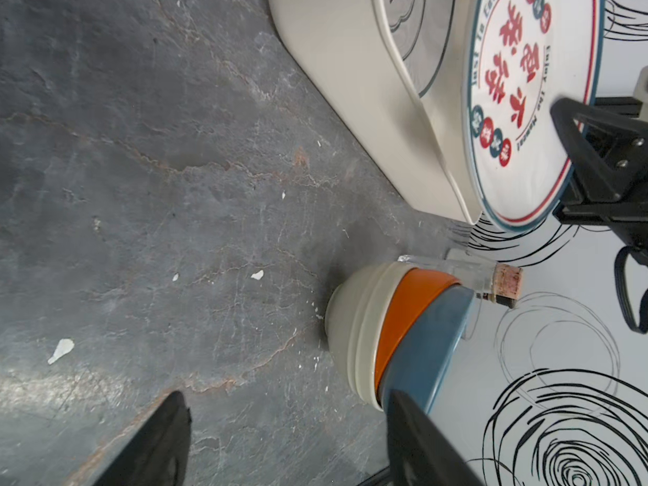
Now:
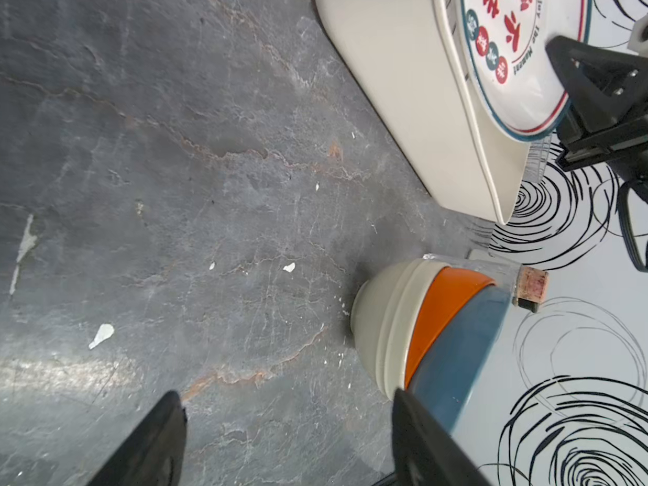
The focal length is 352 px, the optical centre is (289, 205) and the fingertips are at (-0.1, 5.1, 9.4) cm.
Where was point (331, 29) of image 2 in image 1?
[290, 43]
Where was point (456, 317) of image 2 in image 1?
[420, 317]
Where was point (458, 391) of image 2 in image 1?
[424, 388]
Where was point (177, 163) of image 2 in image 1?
[135, 178]
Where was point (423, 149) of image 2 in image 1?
[390, 156]
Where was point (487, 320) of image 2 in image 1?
[450, 319]
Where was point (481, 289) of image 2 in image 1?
[444, 289]
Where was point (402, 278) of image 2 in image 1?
[370, 281]
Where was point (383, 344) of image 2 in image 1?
[354, 346]
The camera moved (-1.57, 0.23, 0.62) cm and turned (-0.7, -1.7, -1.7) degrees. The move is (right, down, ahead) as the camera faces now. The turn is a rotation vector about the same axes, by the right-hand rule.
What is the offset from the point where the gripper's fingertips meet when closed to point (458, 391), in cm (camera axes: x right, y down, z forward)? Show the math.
Same point in image 1: (424, 388)
Lens distortion: small
With the camera's turn undone = (424, 388) rotated by (0.7, 1.7, 1.7) degrees = (430, 389)
Shift in x = 430 − 458 = -28 px
Pixels from centre = 430 − 289 = 141 px
Depth = (focal length × move right − pixels from centre × move ahead) / shift = (352 × (-1.57) − 141 × 0.62) / (-28) = (-552.64 − 87.42) / (-28) = -640.06 / (-28) = 22.9 cm
Right of the camera ≈ 11.0 cm
Down from the camera ≈ 11.3 cm
Offset = (right, down, depth) − fingertips = (11.0, 11.3, 22.9) − (-0.1, 5.1, 9.4) = (11.1, 6.2, 13.5) cm
Would closing now pinch that exact spot? no
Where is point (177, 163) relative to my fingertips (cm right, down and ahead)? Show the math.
Same point in image 1: (135, 178)
Lens distortion: small
With the camera's turn undone = (135, 178) rotated by (0.7, 1.7, 1.7) degrees = (148, 170)
Shift in x = 148 − 177 = -29 px
Pixels from centre = 148 − 289 = -141 px
Depth = (focal length × move right − pixels from centre × move ahead) / shift = (352 × (-1.57) − (-141) × 0.62) / (-29) = (-552.64 − (-87.42)) / (-29) = -465.22 / (-29) = 16.0 cm
Right of the camera = (x − centre x) × depth / focal length = (177 − 289) × 16.0 / 352 = -5.1 cm
Down from the camera = (y − centre y) × depth / focal length = (163 − 205) × 16.0 / 352 = -1.9 cm
Offset = (right, down, depth) − fingertips = (-5.1, -1.9, 16.0) − (-0.1, 5.1, 9.4) = (-5.0, -7.0, 6.6) cm
Would closing now pinch that exact spot? no
